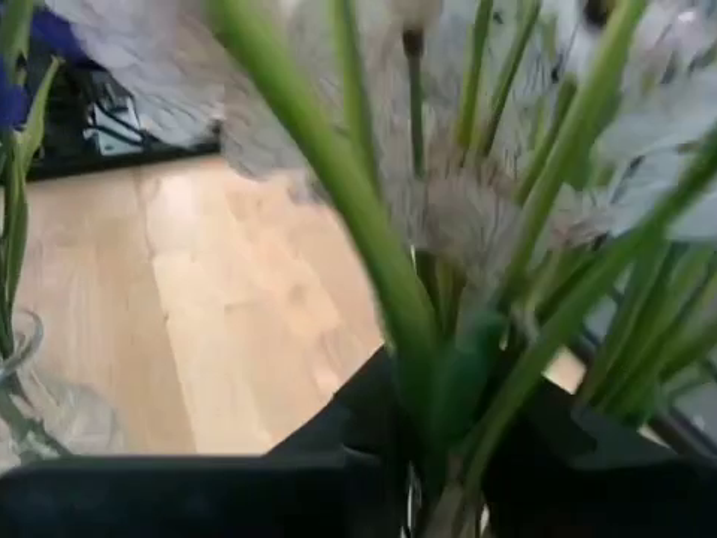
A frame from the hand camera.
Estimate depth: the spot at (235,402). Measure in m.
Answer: 0.357 m
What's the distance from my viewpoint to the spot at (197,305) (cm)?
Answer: 43.8 cm
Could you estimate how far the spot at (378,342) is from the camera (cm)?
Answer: 40.6 cm
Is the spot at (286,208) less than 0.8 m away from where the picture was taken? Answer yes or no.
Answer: yes
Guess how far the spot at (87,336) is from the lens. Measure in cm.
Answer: 40.5 cm
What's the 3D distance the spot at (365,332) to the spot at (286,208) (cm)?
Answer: 22.0 cm
